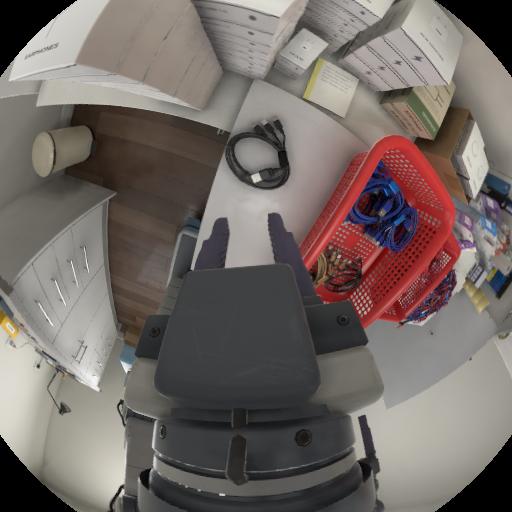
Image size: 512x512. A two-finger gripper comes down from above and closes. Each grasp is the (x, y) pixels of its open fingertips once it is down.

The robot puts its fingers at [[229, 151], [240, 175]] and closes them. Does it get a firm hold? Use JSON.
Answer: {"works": false, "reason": "too_narrow"}

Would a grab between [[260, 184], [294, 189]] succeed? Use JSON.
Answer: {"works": false, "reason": "finger_hits_object"}

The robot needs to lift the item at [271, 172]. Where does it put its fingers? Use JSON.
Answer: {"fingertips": [[235, 185], [261, 158]]}

